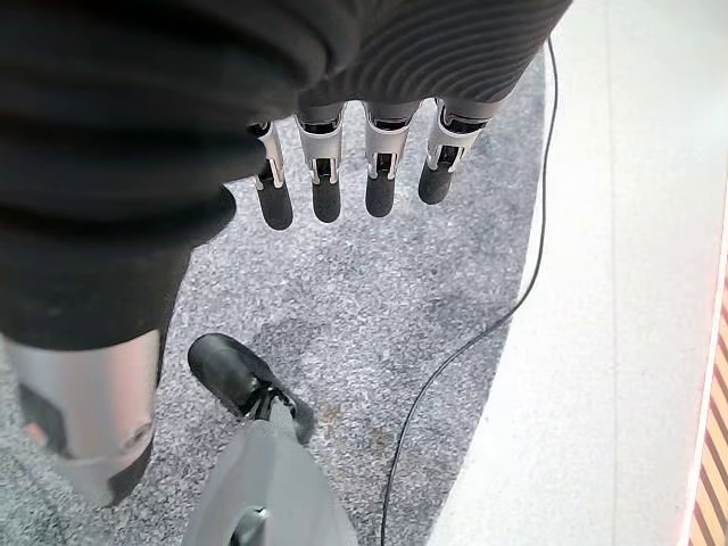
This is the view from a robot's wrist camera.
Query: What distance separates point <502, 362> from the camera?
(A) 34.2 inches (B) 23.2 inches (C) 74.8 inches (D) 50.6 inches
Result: (B)
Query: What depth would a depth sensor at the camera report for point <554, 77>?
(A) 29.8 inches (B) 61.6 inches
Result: (A)
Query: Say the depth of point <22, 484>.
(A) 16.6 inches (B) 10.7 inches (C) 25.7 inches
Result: (A)
